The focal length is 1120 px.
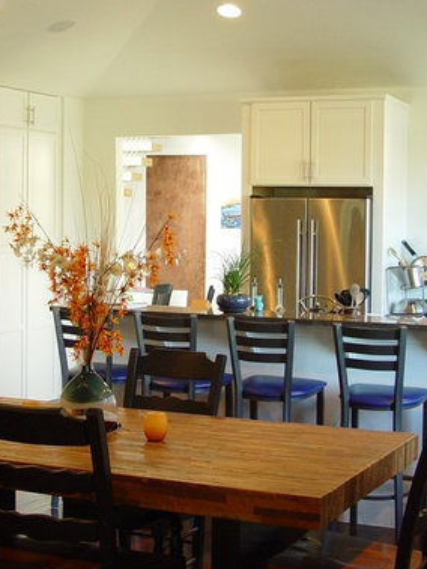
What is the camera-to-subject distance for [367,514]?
18.9ft

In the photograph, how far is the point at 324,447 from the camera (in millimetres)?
3737

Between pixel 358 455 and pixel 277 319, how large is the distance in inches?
86.0

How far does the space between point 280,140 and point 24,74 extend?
1930 millimetres

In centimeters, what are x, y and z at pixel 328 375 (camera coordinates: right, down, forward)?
(61, 49, 598)

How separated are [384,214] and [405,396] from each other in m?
2.53

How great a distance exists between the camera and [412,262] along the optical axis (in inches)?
314

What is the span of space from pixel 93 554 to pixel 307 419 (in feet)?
8.68

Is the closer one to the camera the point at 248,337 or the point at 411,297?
the point at 248,337

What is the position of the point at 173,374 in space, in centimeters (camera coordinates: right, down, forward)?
(-16, 36, 453)

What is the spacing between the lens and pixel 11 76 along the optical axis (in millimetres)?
8027

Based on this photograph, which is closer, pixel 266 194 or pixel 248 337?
pixel 248 337

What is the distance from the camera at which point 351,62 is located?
799cm

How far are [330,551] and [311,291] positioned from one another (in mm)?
4164

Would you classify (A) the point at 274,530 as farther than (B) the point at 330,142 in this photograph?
No

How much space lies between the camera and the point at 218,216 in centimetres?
1114

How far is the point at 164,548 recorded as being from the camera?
4598 mm

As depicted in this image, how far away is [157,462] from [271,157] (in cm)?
477

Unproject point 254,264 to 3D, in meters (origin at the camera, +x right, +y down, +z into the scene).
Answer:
(0.29, -0.14, 7.90)

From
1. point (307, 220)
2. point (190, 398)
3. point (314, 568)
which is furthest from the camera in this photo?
point (307, 220)

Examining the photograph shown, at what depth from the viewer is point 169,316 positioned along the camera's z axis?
5899 millimetres

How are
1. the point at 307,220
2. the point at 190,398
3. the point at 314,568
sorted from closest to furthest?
the point at 314,568 < the point at 190,398 < the point at 307,220

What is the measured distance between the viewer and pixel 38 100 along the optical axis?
28.2ft
